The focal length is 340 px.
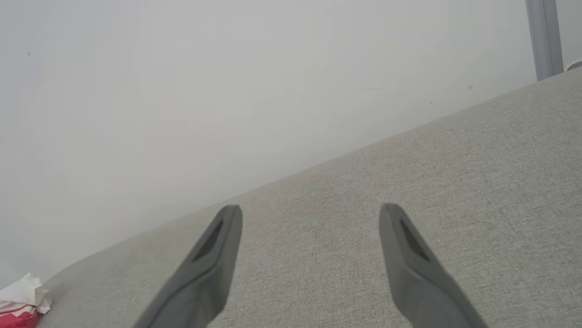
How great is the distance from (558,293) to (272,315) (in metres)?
0.198

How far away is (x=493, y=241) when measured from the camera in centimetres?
23.7

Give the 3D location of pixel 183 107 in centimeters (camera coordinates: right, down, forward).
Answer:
(-19.6, -10.3, 63.0)

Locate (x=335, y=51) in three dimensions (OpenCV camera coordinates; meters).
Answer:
(0.073, -0.183, 0.553)

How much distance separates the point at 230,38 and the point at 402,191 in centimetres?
38.8

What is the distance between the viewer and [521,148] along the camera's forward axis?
300mm

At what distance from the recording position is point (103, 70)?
60.9 cm

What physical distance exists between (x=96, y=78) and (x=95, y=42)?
0.066 meters

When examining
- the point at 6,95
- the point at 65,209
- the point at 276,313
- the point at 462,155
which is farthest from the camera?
the point at 65,209

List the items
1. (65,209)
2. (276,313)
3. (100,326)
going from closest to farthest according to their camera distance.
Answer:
(276,313)
(100,326)
(65,209)

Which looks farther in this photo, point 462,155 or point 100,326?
point 100,326

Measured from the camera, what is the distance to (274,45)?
0.557m

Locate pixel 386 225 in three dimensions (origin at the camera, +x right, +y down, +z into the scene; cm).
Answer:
(2.8, 1.8, 9.8)

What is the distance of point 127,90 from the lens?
624 millimetres

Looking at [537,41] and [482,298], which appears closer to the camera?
[482,298]

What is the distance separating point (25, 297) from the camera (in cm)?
50.0

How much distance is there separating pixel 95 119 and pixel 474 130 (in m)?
0.650

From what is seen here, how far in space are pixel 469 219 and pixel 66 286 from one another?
0.608 meters

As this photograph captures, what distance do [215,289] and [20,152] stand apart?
0.835m

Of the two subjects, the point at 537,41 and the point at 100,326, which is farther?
the point at 537,41

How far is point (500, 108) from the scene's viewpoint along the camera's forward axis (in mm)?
373

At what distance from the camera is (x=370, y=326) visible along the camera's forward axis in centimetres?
23.3

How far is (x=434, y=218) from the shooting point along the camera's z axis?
27.9cm
